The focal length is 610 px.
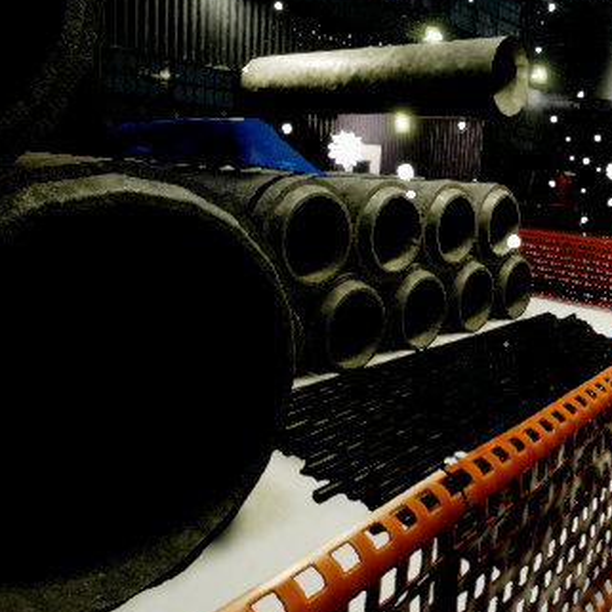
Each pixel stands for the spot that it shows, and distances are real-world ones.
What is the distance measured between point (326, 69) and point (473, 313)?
477cm

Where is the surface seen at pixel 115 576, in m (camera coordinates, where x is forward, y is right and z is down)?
(3.20, -0.83, 1.23)

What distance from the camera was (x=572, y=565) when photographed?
2.28m

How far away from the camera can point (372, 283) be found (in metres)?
6.15

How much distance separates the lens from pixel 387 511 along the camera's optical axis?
4.59 feet

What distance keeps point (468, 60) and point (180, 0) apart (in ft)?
17.0

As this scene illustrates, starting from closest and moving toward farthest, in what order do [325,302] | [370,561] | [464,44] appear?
[370,561]
[325,302]
[464,44]

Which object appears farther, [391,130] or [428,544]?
[391,130]

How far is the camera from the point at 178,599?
10.1ft

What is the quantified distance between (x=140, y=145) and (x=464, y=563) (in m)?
6.39

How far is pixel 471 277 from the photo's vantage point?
776cm

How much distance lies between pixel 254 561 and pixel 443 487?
6.70 ft

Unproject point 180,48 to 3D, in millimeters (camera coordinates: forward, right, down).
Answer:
(10400, -2020, -4335)

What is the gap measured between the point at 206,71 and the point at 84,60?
357 inches

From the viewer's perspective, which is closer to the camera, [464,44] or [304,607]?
[304,607]

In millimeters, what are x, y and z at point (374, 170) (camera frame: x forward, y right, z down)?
(17061, 2013, -3907)

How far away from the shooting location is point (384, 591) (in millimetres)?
3022

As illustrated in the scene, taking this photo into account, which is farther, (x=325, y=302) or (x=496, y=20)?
(x=496, y=20)

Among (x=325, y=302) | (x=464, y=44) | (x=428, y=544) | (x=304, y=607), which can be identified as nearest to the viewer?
(x=304, y=607)

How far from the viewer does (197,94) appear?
35.9 feet

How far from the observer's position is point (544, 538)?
2.04m

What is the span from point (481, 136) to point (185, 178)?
51.6 ft

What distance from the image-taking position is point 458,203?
702 cm
